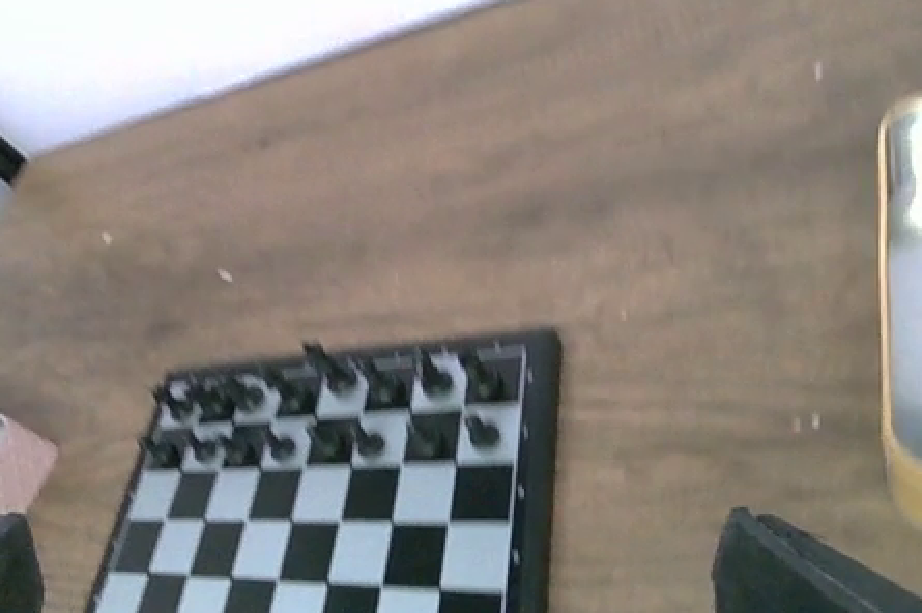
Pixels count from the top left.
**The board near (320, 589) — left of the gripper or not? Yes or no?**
Yes

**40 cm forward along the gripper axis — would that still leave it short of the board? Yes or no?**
No

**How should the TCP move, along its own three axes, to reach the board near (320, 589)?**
2.6 cm to the left, 25.1 cm down and 23.5 cm forward

